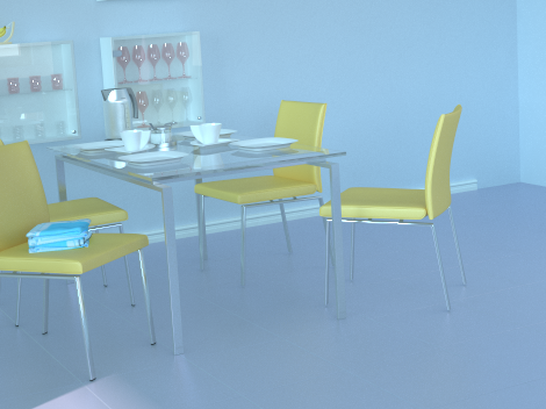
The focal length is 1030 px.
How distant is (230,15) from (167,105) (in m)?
0.62

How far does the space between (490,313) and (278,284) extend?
3.01 feet

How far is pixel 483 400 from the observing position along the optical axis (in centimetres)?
286

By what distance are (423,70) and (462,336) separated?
104 inches

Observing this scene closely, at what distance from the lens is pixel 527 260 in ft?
14.2

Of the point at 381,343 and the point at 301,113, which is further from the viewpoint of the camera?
the point at 301,113

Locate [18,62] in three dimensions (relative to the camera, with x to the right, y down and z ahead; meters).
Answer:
(-1.13, -0.63, 4.50)

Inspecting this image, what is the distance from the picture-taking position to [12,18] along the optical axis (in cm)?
462

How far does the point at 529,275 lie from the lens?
410 centimetres

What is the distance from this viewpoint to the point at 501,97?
605 cm

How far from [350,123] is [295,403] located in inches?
113

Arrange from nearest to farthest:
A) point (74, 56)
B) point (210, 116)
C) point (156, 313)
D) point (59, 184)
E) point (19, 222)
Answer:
point (19, 222) < point (156, 313) < point (59, 184) < point (74, 56) < point (210, 116)

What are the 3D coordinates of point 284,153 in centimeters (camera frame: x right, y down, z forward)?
(4, -18, 362)

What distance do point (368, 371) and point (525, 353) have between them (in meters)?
0.50

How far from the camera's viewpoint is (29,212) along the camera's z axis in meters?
3.48

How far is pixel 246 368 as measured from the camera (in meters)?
3.20

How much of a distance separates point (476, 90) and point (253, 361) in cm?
317

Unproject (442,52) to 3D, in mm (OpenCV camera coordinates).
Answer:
(948, -852, 5800)

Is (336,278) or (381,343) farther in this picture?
(336,278)

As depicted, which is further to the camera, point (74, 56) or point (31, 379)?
point (74, 56)

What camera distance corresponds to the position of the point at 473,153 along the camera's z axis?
600 centimetres

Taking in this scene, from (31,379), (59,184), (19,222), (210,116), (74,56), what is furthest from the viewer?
(210,116)

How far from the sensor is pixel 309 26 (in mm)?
5365
